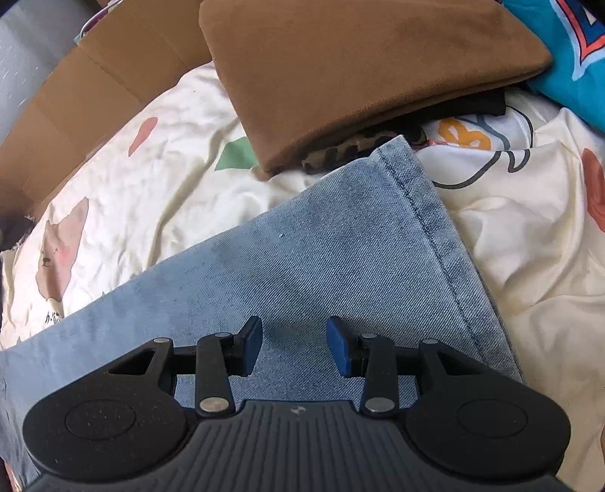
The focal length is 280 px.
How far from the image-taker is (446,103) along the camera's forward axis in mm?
172

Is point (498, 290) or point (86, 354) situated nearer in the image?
point (498, 290)

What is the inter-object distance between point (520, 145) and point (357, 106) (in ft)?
0.443

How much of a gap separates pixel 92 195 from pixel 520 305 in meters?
0.547

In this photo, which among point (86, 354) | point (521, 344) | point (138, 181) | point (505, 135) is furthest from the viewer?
point (138, 181)

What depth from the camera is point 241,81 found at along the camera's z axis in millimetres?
194

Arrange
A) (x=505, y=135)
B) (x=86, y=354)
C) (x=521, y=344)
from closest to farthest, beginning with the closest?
1. (x=521, y=344)
2. (x=505, y=135)
3. (x=86, y=354)

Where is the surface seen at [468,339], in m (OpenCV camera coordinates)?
(0.091, 0.045, 0.122)

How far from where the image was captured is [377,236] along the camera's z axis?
0.518 feet

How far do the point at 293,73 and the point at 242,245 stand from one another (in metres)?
0.136

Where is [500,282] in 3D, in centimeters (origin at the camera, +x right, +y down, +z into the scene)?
(11.6, 1.6, 12.7)

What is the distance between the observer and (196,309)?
19.0 centimetres

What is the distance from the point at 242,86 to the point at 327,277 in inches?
6.55

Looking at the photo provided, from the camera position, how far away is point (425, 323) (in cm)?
13.6

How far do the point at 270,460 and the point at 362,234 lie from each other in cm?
13.7

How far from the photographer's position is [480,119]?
6.94 inches

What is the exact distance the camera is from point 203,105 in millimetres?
321

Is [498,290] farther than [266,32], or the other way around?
[266,32]

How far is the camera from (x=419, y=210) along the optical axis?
0.490ft

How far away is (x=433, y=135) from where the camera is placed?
0.603 feet

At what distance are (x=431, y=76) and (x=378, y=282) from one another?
15.2 cm

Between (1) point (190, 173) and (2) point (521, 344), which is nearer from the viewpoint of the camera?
(2) point (521, 344)

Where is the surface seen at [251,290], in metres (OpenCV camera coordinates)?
(-0.030, 0.023, 0.178)
